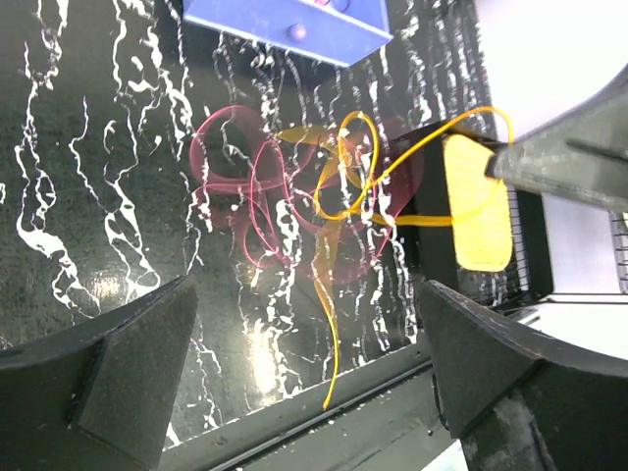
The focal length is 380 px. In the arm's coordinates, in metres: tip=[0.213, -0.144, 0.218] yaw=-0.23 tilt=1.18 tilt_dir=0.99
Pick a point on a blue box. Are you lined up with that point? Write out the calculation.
Blue box: pixel (340, 38)
Spot straight below the gripper: (145, 298)
Gap right in the picture ≈ 0.171 m
Gap up in the picture ≈ 0.296 m
Picture right, in the arm's axes = (cos(yaw), sin(yaw)) = (cos(-0.23), sin(-0.23)) = (0.974, -0.228)
Picture up, in the arm's axes = (-sin(yaw), cos(yaw)) = (0.228, 0.974)
Move = gap right * picture right + gap up * picture up = 0.171 * (0.974, -0.228) + 0.296 * (0.228, 0.974) = (0.234, 0.249) m
Goal = tip + move = (0.213, -0.144) + (0.234, 0.249) = (0.447, 0.105) m
Distance to move = sqrt(0.234^2 + 0.249^2) = 0.342 m
Lined up (within 0.02 m)? 0.342 >= 0.02, so no
